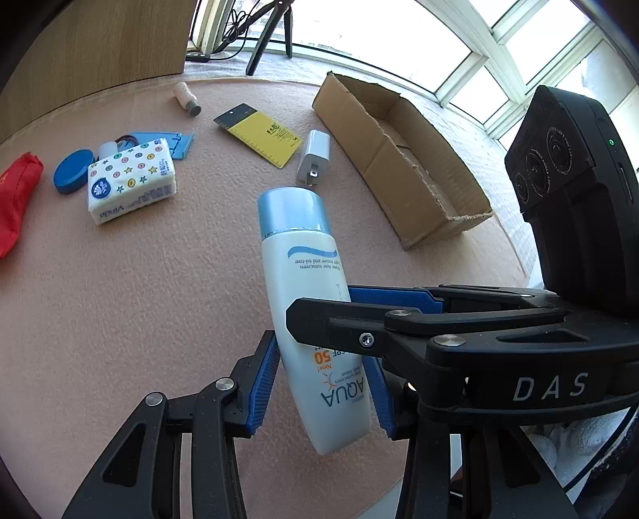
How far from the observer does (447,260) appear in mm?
279

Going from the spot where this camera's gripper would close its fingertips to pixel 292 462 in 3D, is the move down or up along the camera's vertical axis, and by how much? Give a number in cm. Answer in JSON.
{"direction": "down", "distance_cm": 9.2}

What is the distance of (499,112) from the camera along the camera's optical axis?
38.63 inches

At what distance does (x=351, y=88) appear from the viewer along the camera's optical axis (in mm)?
293

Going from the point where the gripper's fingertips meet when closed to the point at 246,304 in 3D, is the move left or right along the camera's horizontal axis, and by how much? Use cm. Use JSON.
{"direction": "left", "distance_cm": 5.1}

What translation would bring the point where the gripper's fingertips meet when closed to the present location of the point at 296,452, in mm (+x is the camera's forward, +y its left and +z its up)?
(2, 16, -86)

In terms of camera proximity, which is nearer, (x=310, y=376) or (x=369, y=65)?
(x=310, y=376)

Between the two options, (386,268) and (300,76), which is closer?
(386,268)

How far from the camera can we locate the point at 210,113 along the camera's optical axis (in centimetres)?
22.6

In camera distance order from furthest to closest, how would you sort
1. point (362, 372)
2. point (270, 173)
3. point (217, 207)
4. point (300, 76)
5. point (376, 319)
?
1. point (300, 76)
2. point (270, 173)
3. point (217, 207)
4. point (362, 372)
5. point (376, 319)

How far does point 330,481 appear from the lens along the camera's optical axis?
129 mm

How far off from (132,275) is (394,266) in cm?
22.7

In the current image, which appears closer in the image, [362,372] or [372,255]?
[362,372]

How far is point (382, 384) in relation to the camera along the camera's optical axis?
80 millimetres

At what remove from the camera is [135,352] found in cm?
11.8

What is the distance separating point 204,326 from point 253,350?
0.036 m

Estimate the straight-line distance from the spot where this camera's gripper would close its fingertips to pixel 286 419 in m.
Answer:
0.067

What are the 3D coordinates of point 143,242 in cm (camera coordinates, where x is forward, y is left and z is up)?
(14.7, 13.1, 2.2)

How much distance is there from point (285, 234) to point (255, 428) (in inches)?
3.41

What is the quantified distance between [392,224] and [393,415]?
0.218 meters

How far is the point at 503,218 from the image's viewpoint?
0.479 m

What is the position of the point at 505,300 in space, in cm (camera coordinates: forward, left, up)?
(9.4, -8.9, -1.4)

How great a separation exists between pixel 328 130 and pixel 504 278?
1.241 feet

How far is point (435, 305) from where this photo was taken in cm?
11.7

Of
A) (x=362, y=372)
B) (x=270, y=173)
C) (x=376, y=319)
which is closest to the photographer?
(x=376, y=319)

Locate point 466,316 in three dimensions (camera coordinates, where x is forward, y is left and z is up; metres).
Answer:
(0.062, -0.042, -0.013)

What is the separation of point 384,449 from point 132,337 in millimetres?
202
